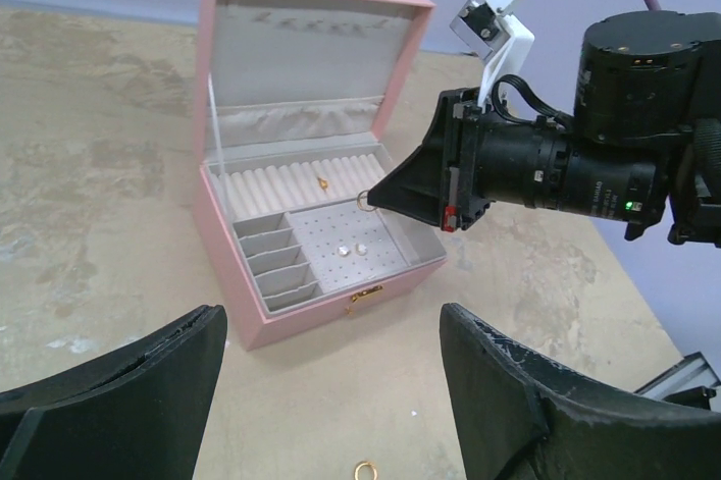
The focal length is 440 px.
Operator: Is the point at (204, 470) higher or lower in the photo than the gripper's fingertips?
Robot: Lower.
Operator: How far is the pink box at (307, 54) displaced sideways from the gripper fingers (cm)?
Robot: Left: 3.7 centimetres.
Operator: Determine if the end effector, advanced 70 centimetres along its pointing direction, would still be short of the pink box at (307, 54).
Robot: No.
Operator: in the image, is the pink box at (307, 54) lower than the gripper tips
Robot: No.
